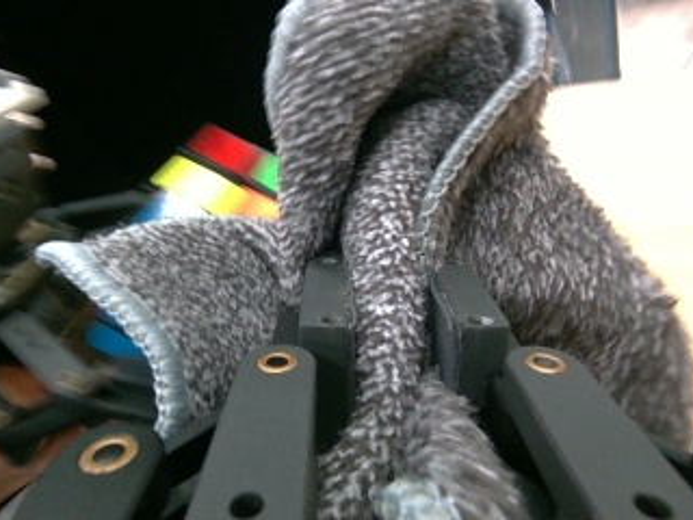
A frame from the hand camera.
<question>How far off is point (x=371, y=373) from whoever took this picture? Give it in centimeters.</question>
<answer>8.0 centimeters.</answer>
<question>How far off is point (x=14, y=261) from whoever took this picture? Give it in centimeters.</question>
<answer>16.3 centimeters.</answer>
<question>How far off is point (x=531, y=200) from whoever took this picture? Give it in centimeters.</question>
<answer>10.6 centimeters.</answer>
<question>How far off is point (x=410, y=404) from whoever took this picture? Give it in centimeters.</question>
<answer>7.7 centimeters.</answer>
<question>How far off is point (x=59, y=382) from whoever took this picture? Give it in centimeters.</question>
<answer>13.6 centimeters.</answer>
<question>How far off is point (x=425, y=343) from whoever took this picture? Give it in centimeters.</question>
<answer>8.8 centimeters.</answer>
